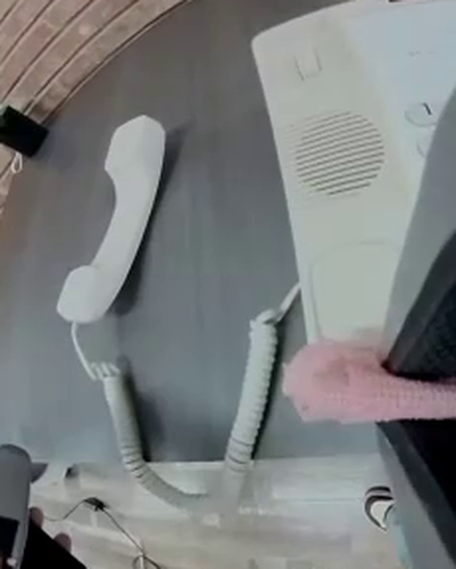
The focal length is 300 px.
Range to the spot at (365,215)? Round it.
Its depth is about 0.14 m.
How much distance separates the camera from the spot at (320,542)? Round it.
Roughly 0.64 m.
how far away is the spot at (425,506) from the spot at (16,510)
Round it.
0.18 m or so.
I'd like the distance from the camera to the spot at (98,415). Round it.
Roughly 0.24 m from the viewpoint.
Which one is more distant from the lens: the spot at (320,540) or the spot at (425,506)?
I think the spot at (320,540).
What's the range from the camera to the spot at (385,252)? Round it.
Roughly 0.13 m.
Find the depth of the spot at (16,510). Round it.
Roughly 0.10 m.
